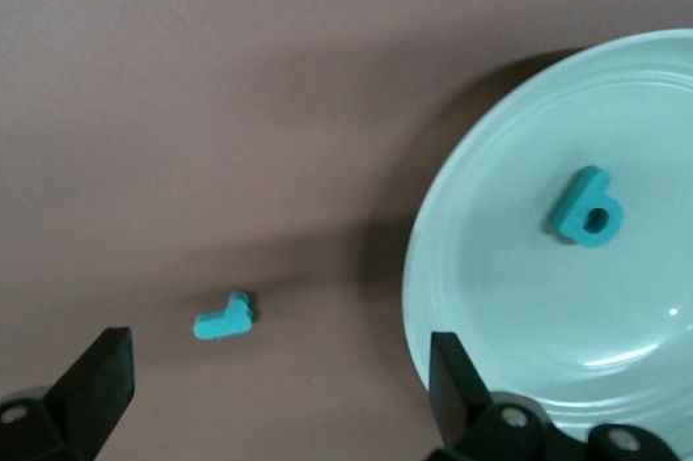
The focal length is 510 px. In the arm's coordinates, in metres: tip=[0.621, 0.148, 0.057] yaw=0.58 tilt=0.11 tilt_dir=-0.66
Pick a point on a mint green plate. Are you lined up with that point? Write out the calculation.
Mint green plate: at (617, 331)
Going straight down, the gripper lands at: (288, 266)
Offset right in the image ≈ 0.151 m
Offset up in the image ≈ -0.038 m
Image right, in the arm's axes = (cos(yaw), sin(yaw)) = (cos(0.58), sin(0.58)) = (0.836, 0.548)
Image up, in the arm's axes = (-sin(yaw), cos(yaw)) = (-0.548, 0.836)
Move = offset right × image right + offset up × image up = 0.151 × (0.836, 0.548) + (-0.038) × (-0.548, 0.836) = (0.147, 0.051) m
New position = tip + move = (0.621, 0.148) + (0.147, 0.051) = (0.768, 0.199) m
Length of the move = √(0.147² + 0.051²) = 0.156 m
Lined up (within 0.02 m)? 0.156 ≥ 0.02, so no
